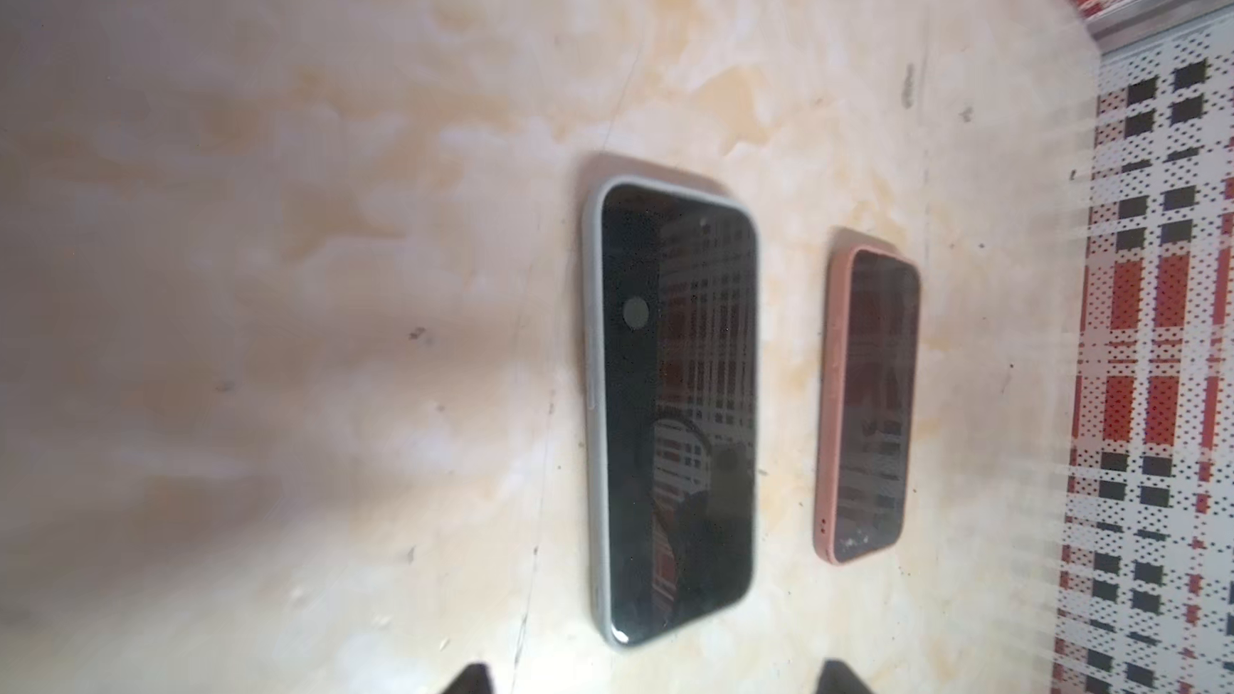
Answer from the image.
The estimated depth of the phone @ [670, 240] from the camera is 16 cm.
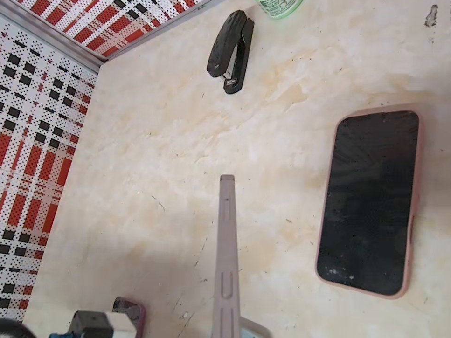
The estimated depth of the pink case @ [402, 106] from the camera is 28 cm.
